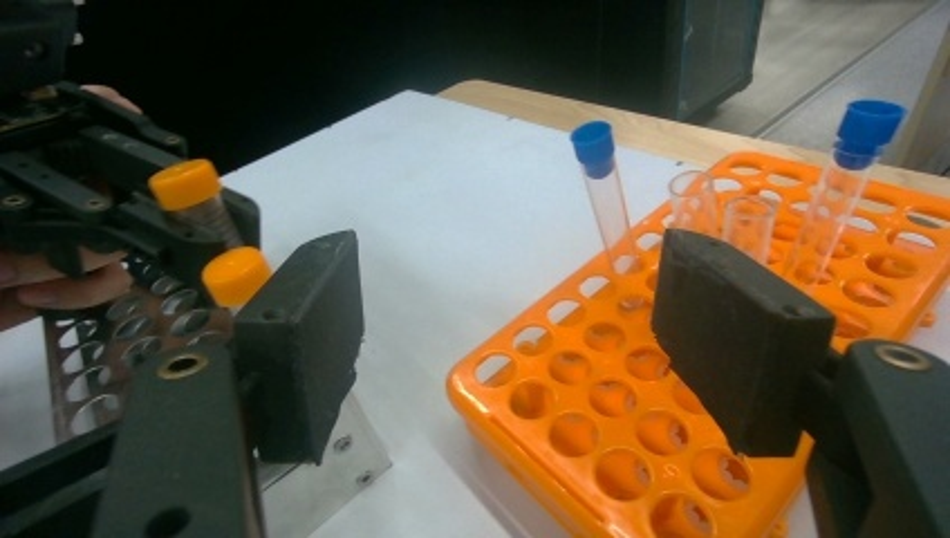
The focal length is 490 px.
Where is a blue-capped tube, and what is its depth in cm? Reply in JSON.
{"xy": [872, 117], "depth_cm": 15.9}
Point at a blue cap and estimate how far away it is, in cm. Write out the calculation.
Location: (592, 137)
Endpoints: (592, 122), (592, 178)
Span in pixels = 178 - 122 = 56 px
Physical span: about 2.2 cm
Depth = focal length * physical span / span in pixels = 490 * 2.2 / 56 = 19.2 cm
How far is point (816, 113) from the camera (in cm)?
170.1
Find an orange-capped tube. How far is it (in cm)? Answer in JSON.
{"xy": [187, 184], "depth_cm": 17.1}
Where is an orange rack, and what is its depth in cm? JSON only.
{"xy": [572, 400], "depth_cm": 19.2}
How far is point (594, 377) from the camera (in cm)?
19.8
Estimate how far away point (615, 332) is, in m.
0.218
